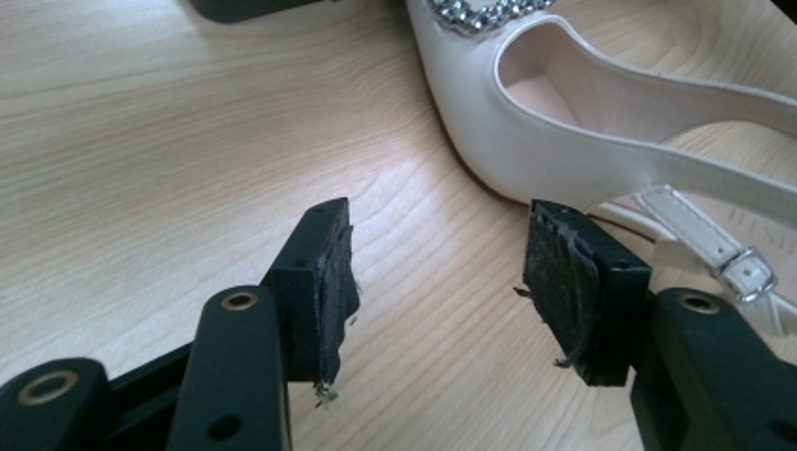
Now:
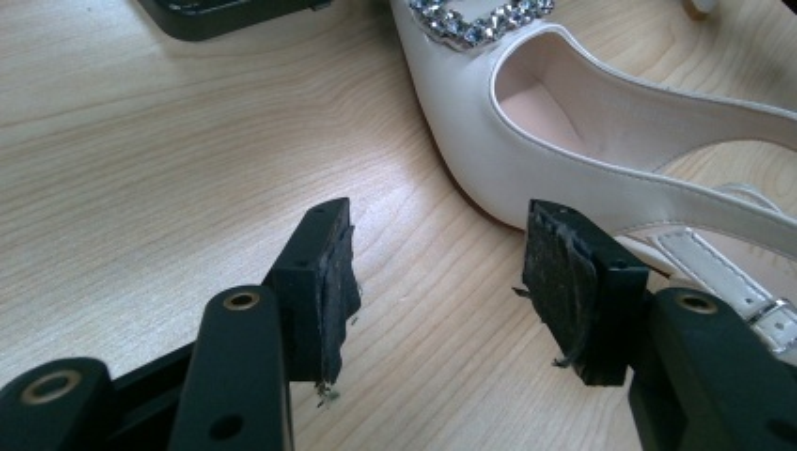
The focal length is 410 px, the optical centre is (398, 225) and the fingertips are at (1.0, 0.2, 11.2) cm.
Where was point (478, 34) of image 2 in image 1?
[484, 21]
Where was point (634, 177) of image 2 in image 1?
[622, 146]
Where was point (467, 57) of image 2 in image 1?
[473, 42]
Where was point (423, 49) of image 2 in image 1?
[434, 36]
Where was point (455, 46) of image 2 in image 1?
[463, 31]
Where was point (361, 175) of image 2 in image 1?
[374, 148]
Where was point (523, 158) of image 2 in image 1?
[523, 132]
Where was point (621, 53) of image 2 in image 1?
[621, 53]
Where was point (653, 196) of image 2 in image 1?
[638, 162]
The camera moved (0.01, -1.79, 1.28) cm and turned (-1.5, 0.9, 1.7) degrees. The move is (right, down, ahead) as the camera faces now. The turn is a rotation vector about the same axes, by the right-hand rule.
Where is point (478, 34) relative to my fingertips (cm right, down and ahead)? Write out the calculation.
Match in image 1: (484, 21)
Lens distortion: small
Without the rotation = (484, 21) rotated by (1.5, -0.9, -1.7) degrees = (472, 6)
Parallax in y = 6 − 34 = -28 px
Pixels from centre = 6 − 225 = -219 px
Depth = (focal length × move down − pixels from centre × move ahead) ÷ parallax = (410 × (-1.79) − (-219) × 1.28) ÷ (-28) = (-733.9 − (-280.32)) ÷ (-28) = -453.58 ÷ (-28) = 16.2 cm
Right of the camera = (x − centre x) × depth ÷ focal length = (478 − 398) × 16.2 ÷ 410 = 3.2 cm
Down from the camera = (y − centre y) × depth ÷ focal length = (34 − 225) × 16.2 ÷ 410 = -7.5 cm
Offset = (right, down, depth) − fingertips = (3.2, -7.5, 16.2) − (1.0, 0.2, 11.2) = (2.2, -7.7, 5.0) cm
If I closed now, would that point be between the fingertips? no
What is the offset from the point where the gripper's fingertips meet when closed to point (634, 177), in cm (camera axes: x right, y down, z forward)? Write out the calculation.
Match in image 1: (622, 146)
Lens distortion: small
Without the rotation = (622, 146) rotated by (1.5, -0.9, -1.7) degrees = (612, 129)
Parallax in y = 129 − 177 = -48 px
Pixels from centre = 129 − 225 = -96 px
Depth = (focal length × move down − pixels from centre × move ahead) ÷ parallax = (410 × (-1.79) − (-96) × 1.28) ÷ (-48) = (-733.9 − (-122.88)) ÷ (-48) = -611.02 ÷ (-48) = 12.7 cm
Right of the camera = (x − centre x) × depth ÷ focal length = (634 − 398) × 12.7 ÷ 410 = 7.3 cm
Down from the camera = (y − centre y) × depth ÷ focal length = (177 − 225) × 12.7 ÷ 410 = -1.5 cm
Offset = (right, down, depth) − fingertips = (7.3, -1.5, 12.7) − (1.0, 0.2, 11.2) = (6.3, -1.7, 1.5) cm
If I closed now, would that point be between the fingertips? no
